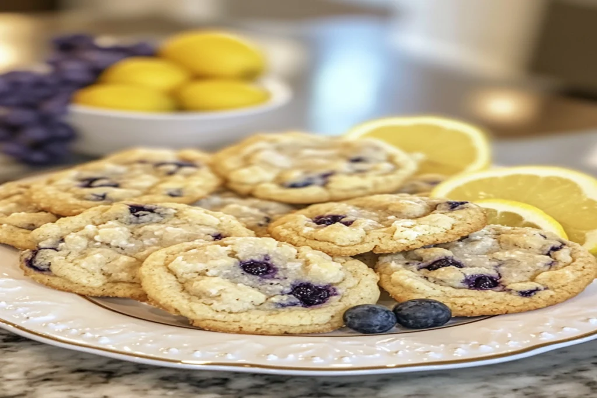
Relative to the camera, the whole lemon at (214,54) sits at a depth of 803 millimeters.
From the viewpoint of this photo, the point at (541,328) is 495 millimeters away.
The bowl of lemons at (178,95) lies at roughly 770 millimeters from the camera.
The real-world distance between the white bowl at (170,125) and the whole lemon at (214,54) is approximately 97 millimeters.
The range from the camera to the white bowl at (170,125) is 728 millimeters.
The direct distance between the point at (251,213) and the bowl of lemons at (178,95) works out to 215 millimeters.
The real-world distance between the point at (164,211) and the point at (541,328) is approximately 193 millimeters.
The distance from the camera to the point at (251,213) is 579 millimeters.
